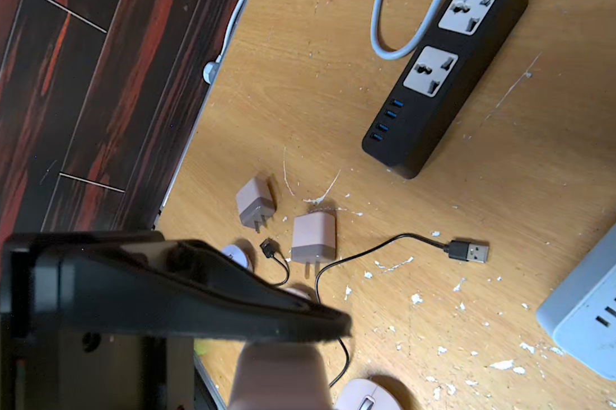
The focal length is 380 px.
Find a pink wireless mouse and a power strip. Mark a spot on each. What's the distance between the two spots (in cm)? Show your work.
Pink wireless mouse: at (367, 403), depth ≈ 29.9 cm
Power strip: at (471, 25), depth ≈ 29.1 cm
Gap in the image plane ≈ 28.8 cm
Depth gap = 29.9 - 29.1 = 0.8 cm
Straight-line distance = √(gap in the image plane² + depth gap²) = √(28.8² + 0.8²) = 28.8 cm
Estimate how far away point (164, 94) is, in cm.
66.8
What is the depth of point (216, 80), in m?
0.61
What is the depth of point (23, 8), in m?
0.51
